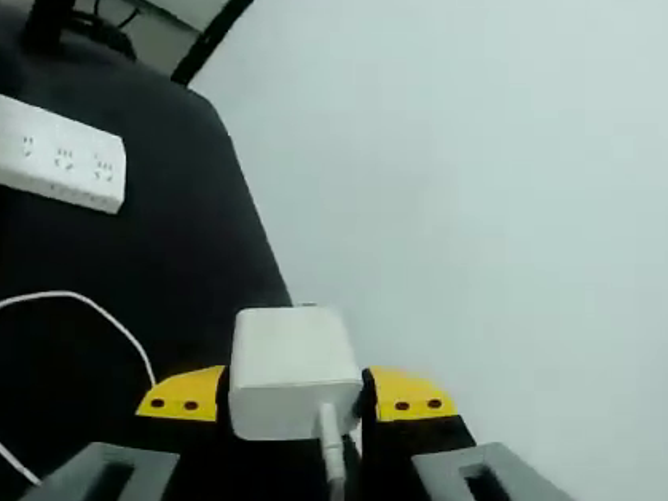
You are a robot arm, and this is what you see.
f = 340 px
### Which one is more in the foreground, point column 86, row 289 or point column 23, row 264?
point column 23, row 264

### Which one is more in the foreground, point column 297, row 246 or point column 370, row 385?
point column 370, row 385

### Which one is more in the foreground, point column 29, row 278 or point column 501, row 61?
point column 29, row 278

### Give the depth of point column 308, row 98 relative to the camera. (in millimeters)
509 millimetres

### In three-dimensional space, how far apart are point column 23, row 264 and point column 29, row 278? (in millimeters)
14 millimetres

